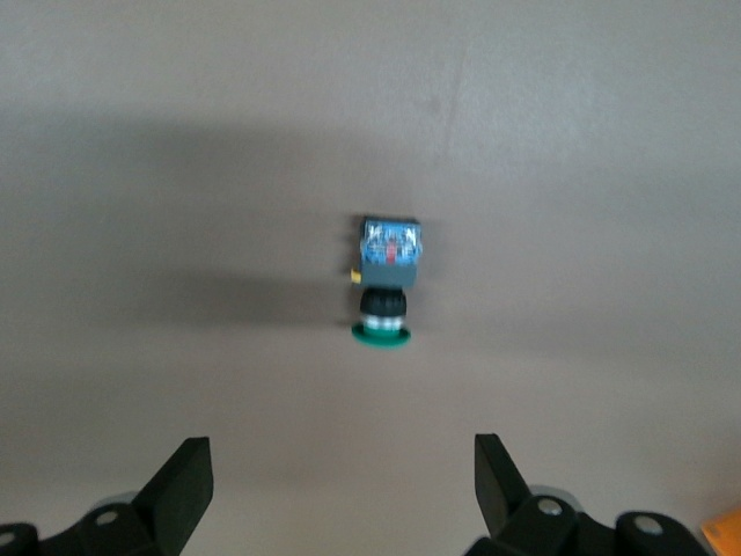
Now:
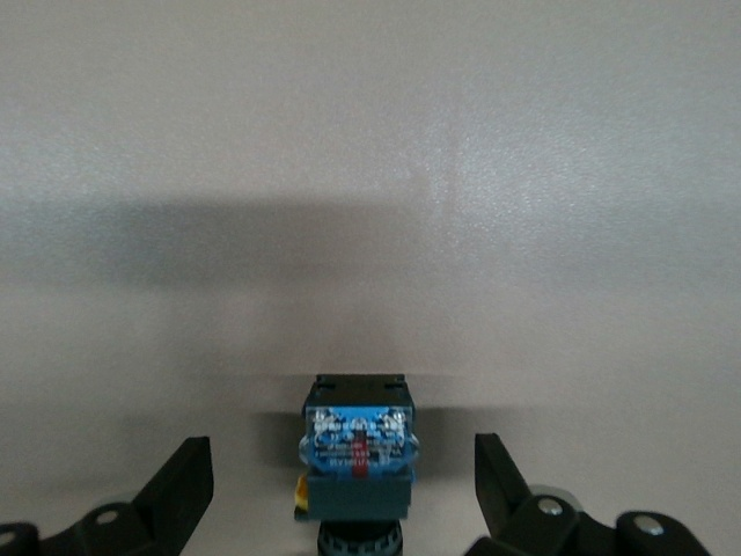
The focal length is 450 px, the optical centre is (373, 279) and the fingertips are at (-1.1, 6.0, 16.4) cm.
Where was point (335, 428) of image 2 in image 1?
[380, 235]
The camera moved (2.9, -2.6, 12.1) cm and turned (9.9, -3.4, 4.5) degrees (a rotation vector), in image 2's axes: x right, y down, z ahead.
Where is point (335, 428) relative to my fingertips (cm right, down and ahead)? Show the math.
In image 1: (380, 235)
Lens distortion: small
With the camera's turn undone = (380, 235) rotated by (-9.9, 3.4, -4.5) degrees = (406, 311)
Disparity in y = 311 - 428 = -117 px
Pixels from centre = 311 - 279 = 32 px
Depth = (focal length * move down - pixels from centre * move ahead) / disparity = (450 * (-2.6) - 32 * 12.1) / (-117) = (-1170 - 387.2) / (-117) = -1557.2 / (-117) = 13.3 cm
Right of the camera = (x - centre x) * depth / focal length = (335 - 373) * 13.3 / 450 = -1.1 cm
Down from the camera = (y - centre y) * depth / focal length = (428 - 279) * 13.3 / 450 = 4.4 cm
Offset = (right, down, depth) - fingertips = (-1.1, 4.4, 13.3) - (-1.1, 6.0, 16.4) = (0.0, -1.6, -3.1) cm
Between the fingers? no
